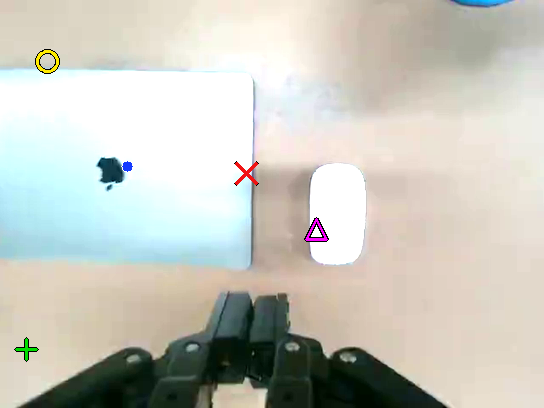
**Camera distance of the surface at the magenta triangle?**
Approx. 358 millimeters.

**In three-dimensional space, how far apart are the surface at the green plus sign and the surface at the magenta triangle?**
Approx. 404 millimeters.

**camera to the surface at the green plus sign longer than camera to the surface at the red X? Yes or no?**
Yes.

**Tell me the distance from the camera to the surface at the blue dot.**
Approx. 357 millimeters.

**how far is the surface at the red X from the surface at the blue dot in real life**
Approx. 129 millimeters.

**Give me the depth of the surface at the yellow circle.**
Approx. 340 millimeters.

